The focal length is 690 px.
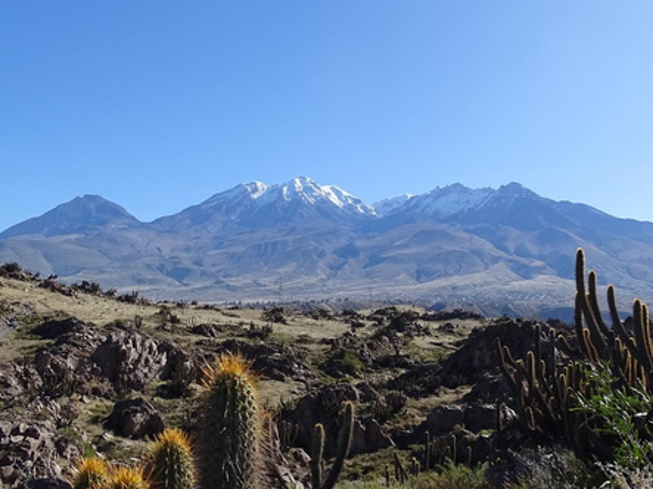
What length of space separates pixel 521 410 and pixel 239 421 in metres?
9.23

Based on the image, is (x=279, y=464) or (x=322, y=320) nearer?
(x=279, y=464)

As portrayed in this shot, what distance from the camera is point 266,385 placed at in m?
21.0

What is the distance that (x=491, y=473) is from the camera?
1176cm

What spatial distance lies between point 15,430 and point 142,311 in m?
19.7

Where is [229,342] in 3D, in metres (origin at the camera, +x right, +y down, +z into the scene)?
(-3.51, 3.57, 25.24)

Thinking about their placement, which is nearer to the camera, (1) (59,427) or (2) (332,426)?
(1) (59,427)

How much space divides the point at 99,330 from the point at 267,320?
16.7m

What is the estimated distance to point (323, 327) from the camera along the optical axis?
3595cm

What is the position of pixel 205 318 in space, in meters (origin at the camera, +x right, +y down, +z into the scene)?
(-5.75, 3.57, 33.27)

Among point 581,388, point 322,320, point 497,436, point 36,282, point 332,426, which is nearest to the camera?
point 581,388

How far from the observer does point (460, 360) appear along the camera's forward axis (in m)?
24.8

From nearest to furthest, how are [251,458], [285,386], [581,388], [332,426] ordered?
[251,458]
[581,388]
[332,426]
[285,386]

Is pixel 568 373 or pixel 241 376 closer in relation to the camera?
pixel 241 376

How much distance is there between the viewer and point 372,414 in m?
19.5

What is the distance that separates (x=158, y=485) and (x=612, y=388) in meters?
8.34

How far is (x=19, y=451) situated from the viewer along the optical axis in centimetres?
1078

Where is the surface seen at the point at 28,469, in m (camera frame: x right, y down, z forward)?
(-4.46, 3.38, 10.53)

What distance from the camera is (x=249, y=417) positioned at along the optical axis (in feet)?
15.6

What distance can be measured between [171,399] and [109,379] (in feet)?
5.58

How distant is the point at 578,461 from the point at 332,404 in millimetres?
8543

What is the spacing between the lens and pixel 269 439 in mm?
5563

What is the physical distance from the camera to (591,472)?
9.75 metres
